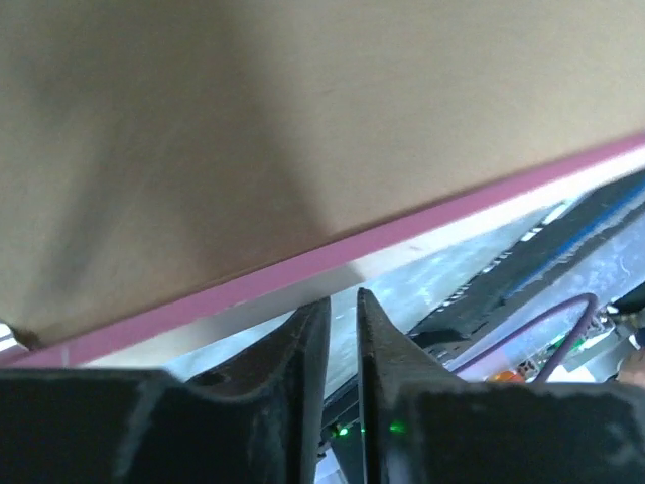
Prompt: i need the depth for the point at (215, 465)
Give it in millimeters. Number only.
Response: 48

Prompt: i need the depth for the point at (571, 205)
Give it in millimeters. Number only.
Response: 216

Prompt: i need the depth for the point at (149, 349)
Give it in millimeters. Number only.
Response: 127

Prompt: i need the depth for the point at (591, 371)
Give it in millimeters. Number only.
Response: 835

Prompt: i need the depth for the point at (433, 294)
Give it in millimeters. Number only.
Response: 233

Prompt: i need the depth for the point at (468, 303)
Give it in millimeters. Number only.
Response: 267

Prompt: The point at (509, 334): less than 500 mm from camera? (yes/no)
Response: Yes

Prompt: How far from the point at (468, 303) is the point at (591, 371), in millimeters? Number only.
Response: 762

